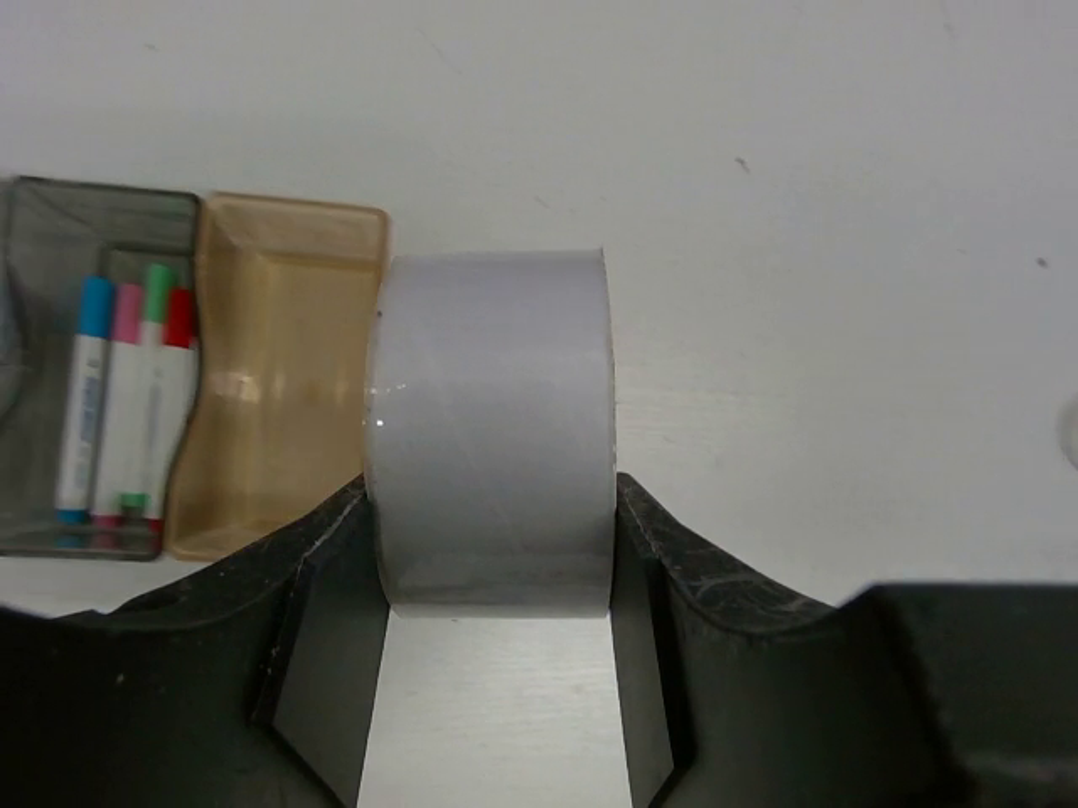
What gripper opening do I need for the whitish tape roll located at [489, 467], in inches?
1.8 inches

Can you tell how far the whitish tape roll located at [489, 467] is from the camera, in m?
0.122 metres

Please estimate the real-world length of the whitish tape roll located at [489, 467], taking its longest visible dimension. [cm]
7.5 centimetres

